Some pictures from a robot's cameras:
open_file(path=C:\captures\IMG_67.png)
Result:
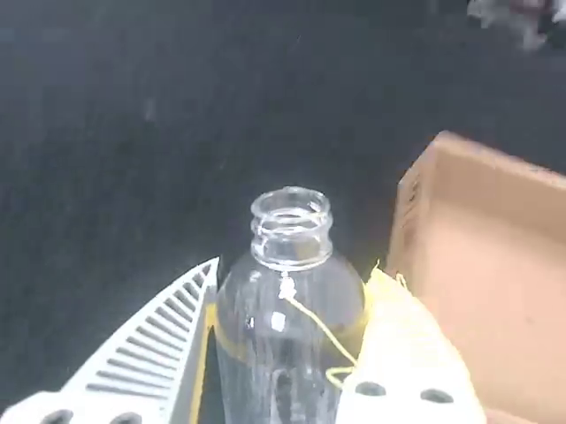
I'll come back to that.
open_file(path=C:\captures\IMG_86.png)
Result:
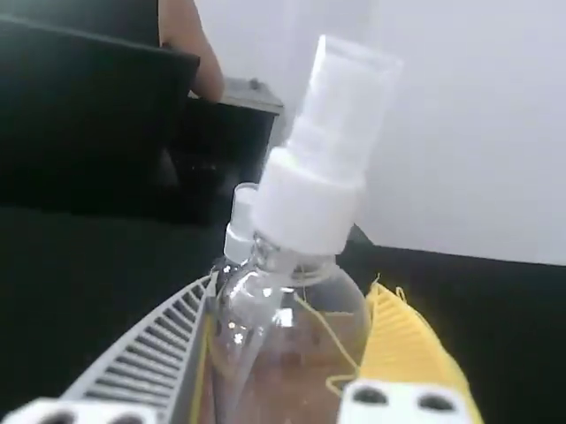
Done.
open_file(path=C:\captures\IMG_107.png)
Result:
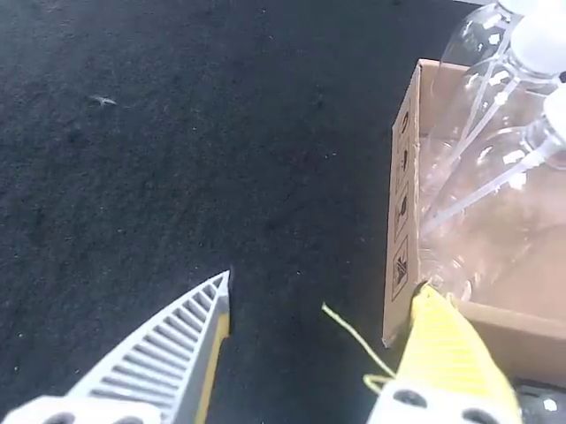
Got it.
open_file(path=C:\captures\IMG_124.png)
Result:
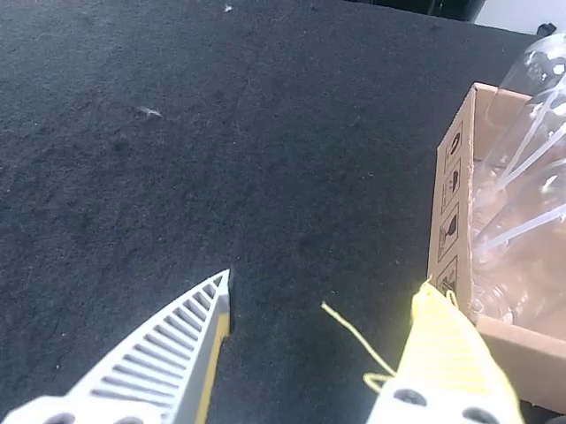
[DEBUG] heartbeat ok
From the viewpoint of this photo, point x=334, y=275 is 21.2 cm away.
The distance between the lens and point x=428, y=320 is 11.4 cm.
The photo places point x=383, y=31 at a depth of 36.1 cm.
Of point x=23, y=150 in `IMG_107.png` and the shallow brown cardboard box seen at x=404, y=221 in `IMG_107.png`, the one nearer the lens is the shallow brown cardboard box seen at x=404, y=221 in `IMG_107.png`.
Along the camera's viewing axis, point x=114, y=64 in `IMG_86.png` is 55.1 cm out.
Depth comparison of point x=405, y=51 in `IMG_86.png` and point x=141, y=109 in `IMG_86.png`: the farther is point x=405, y=51 in `IMG_86.png`.
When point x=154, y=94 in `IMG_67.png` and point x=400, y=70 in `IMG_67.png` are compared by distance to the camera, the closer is point x=154, y=94 in `IMG_67.png`.
